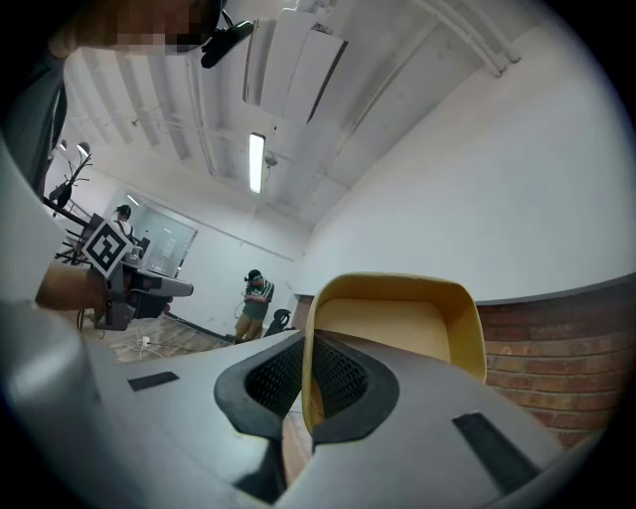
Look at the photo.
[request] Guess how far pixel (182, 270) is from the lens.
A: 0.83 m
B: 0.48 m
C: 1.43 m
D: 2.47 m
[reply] D
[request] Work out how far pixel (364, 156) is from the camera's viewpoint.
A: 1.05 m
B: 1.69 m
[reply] B
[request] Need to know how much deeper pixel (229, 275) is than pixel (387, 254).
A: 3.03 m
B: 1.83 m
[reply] B
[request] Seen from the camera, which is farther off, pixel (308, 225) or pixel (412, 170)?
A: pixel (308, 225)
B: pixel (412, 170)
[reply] A
